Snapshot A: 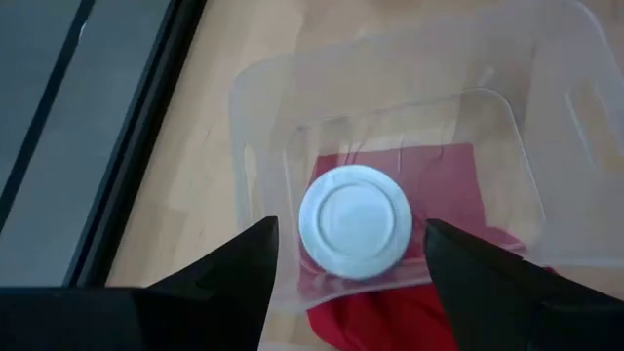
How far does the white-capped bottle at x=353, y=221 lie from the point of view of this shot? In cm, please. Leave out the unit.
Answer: 12.5
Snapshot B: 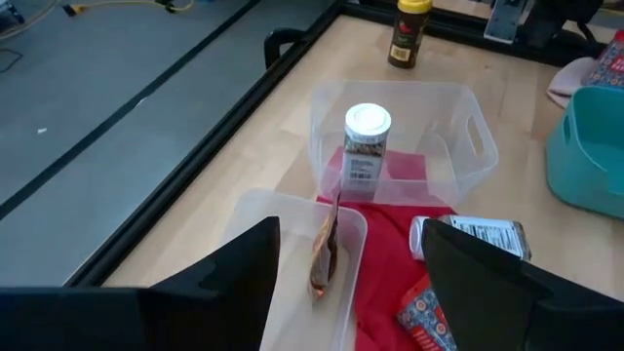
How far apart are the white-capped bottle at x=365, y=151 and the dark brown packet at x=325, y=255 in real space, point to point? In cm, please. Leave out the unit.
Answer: 11.2
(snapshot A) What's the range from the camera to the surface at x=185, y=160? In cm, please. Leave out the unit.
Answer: 27.1
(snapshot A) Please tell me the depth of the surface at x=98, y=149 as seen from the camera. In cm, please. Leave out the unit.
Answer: 134.8
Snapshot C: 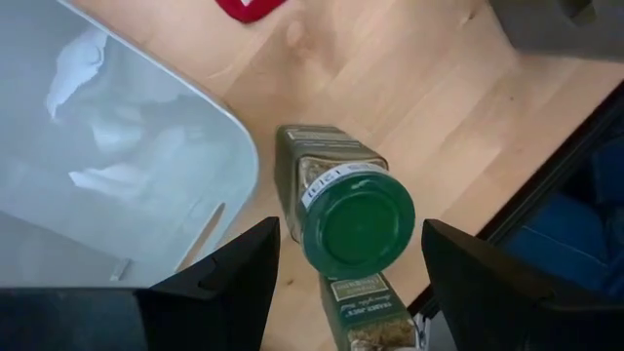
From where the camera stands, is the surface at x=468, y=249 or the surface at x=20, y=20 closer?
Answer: surface at x=468, y=249
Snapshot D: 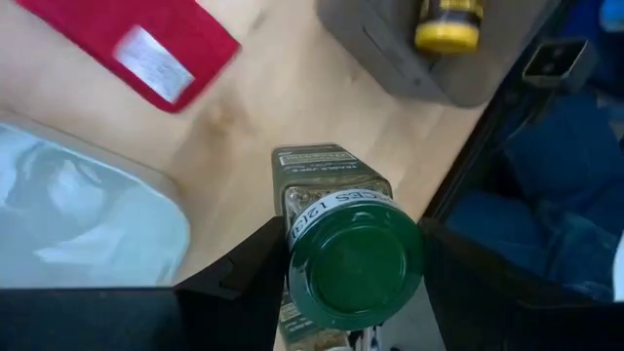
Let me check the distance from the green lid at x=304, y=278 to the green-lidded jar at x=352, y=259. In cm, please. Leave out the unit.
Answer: 1.5
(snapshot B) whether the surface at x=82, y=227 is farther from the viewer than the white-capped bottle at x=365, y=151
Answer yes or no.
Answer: yes
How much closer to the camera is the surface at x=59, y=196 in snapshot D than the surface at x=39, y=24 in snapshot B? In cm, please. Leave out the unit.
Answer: 226.5
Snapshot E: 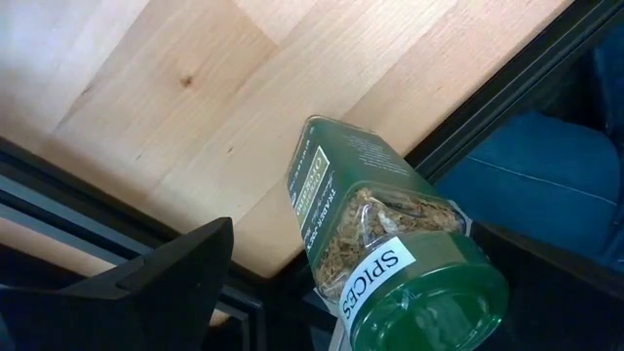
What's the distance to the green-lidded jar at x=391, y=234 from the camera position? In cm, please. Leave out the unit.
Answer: 8.4
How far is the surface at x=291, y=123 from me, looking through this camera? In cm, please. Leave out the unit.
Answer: 16.3
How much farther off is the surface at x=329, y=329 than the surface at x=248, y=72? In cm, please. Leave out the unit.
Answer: 7.5
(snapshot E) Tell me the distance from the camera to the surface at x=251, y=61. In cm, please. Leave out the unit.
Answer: 14.4
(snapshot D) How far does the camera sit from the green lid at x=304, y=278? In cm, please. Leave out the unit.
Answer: 9.0
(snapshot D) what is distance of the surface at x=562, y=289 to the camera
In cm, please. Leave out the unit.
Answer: 6.1
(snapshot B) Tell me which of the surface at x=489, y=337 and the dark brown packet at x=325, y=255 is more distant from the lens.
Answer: dark brown packet at x=325, y=255
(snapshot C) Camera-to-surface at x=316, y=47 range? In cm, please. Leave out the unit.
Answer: 19.8
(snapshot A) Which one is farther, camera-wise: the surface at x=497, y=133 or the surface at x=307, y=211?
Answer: surface at x=497, y=133
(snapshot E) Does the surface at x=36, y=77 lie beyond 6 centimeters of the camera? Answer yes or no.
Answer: yes
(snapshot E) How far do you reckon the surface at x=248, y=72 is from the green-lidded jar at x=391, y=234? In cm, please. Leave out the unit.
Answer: 10.3
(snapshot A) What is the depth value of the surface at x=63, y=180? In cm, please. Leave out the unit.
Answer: 134.3
